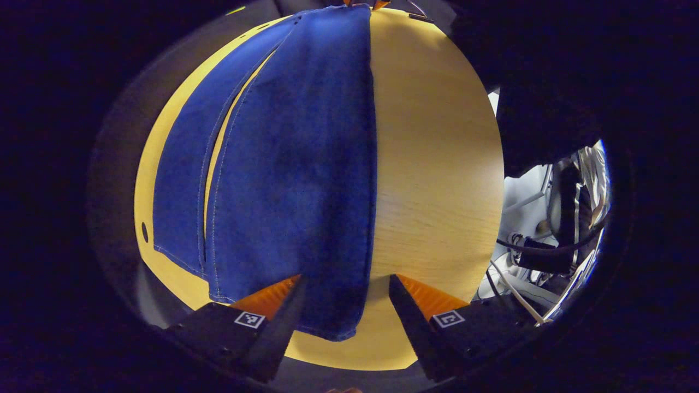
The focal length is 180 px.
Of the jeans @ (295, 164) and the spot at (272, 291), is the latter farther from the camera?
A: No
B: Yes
A
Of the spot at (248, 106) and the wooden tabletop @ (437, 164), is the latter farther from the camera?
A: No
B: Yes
A
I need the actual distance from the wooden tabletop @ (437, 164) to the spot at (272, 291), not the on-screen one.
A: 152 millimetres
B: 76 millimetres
A
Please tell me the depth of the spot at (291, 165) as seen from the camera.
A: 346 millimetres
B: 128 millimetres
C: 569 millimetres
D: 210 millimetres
B
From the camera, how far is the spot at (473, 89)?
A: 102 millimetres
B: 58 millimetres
A
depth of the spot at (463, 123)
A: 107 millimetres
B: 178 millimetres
A
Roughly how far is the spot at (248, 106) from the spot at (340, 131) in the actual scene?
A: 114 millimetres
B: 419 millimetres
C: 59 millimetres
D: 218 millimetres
A
